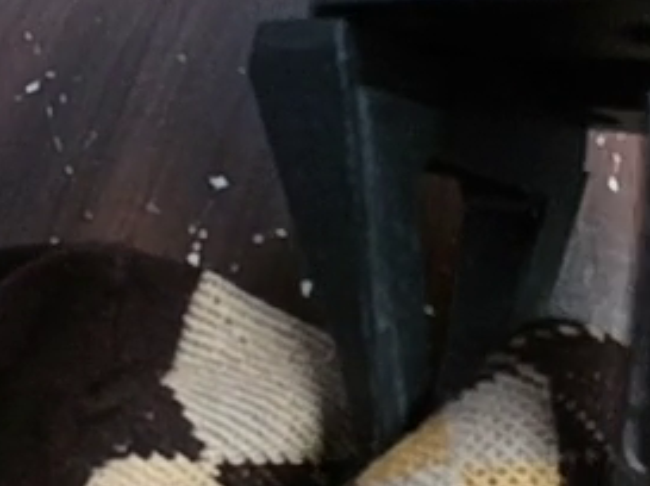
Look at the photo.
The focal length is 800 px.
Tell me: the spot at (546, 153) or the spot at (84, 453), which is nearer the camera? the spot at (84, 453)
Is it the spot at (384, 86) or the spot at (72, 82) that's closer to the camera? the spot at (384, 86)
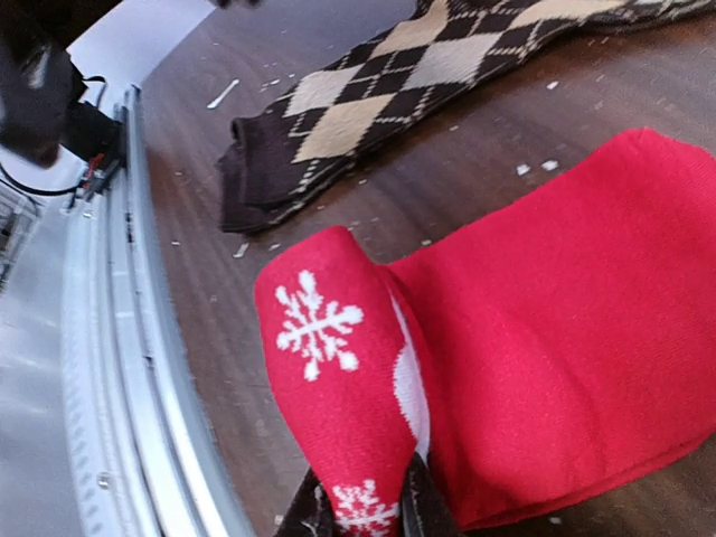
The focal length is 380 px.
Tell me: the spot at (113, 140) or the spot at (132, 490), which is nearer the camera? the spot at (132, 490)
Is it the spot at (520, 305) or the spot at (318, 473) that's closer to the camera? the spot at (318, 473)
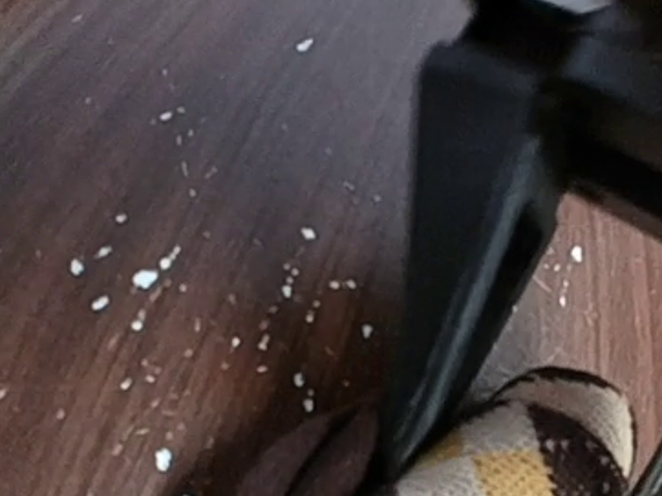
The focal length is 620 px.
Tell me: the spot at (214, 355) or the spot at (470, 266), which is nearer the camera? the spot at (470, 266)
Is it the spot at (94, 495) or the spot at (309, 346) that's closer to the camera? the spot at (94, 495)
